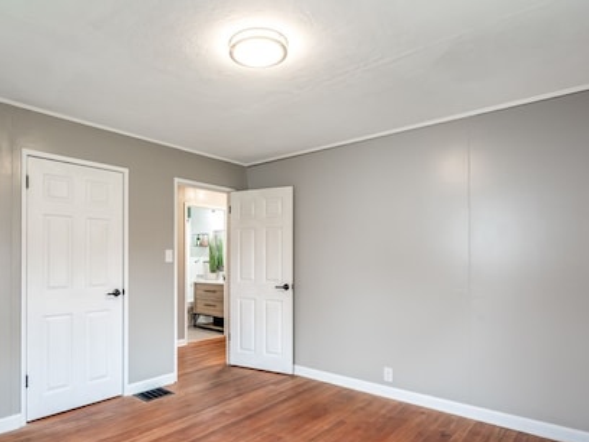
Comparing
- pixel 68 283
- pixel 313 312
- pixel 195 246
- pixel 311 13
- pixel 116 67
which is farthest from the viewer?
pixel 195 246

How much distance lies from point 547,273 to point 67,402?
390cm

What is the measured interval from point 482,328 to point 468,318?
0.13 metres

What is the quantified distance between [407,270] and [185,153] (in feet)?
8.39

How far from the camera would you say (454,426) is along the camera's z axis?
3125mm

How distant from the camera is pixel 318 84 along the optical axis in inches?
111

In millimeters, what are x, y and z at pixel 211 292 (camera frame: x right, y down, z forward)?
(-1451, 1244, 6653)

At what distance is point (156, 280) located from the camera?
12.6 feet

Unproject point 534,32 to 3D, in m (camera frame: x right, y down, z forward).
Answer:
(1.24, -0.98, 2.31)

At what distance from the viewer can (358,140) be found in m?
4.10

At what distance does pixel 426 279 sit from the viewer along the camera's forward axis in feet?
11.8

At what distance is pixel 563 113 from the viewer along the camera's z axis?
10.3 ft

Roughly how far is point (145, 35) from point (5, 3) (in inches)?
25.2

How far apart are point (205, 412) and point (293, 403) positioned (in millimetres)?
798

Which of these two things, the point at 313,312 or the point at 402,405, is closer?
the point at 402,405

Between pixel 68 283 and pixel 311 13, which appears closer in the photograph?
pixel 311 13

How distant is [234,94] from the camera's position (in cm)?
294

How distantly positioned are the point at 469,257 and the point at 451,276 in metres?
0.22

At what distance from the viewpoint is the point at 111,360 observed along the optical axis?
11.1 ft

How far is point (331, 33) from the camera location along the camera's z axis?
2.20 m

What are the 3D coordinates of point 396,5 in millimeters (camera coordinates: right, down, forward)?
(459, -997, 1994)

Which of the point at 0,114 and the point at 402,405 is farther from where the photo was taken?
the point at 402,405

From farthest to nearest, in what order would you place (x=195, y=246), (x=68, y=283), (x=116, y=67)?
(x=195, y=246)
(x=68, y=283)
(x=116, y=67)
